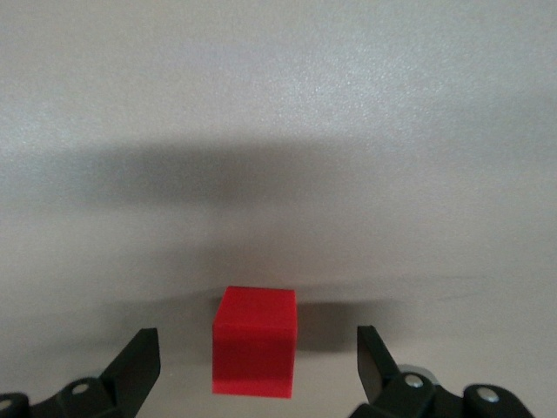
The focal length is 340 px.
Could you tell me whether the red cube would fit into a gap 50 millimetres wide? Reply YES or NO.
YES

how far away is the red cube from the camera in this shot
[millimeters]
Depth: 134 millimetres.

